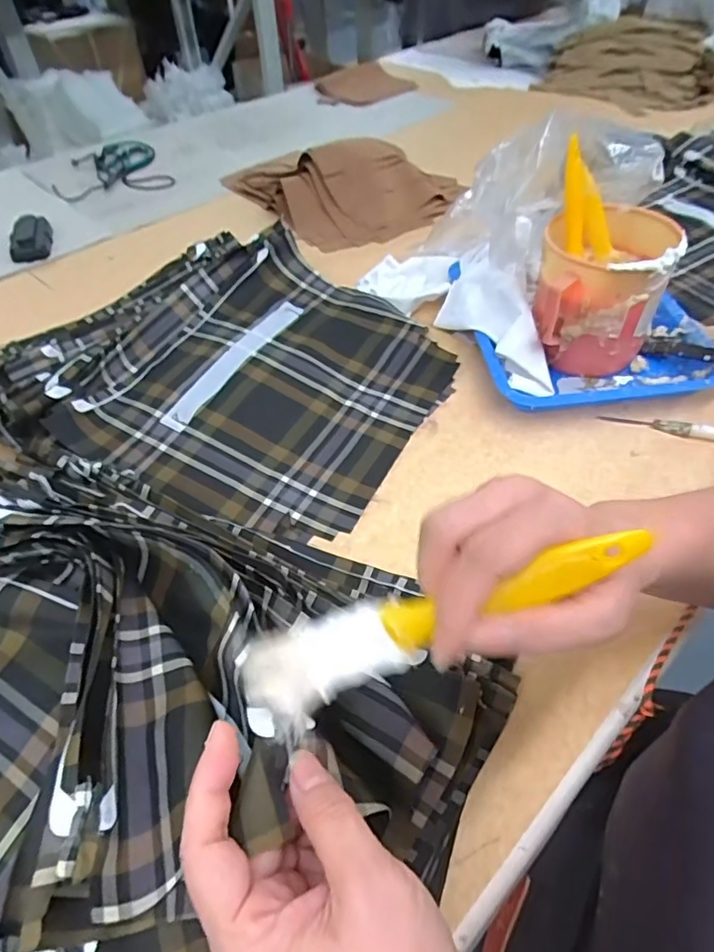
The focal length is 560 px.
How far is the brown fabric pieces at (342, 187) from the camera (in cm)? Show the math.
Opposite edges: (223, 180), (462, 191)
Actual size ≈ 35.6 cm
Size in the image = √((462 − 223)² + (191 − 180)²) = 239 px
Distance from the camera = focal length × actual size ÷ size in the image = 560 × 35.6 ÷ 239 = 83.4 cm
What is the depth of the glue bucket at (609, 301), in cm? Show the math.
Opposite edges: (608, 204), (608, 376)
Actual size ≈ 16.7 cm
Size in the image = 376 − 204 = 172 px
Distance from the camera = focal length × actual size ÷ size in the image = 560 × 16.7 ÷ 172 = 54.4 cm
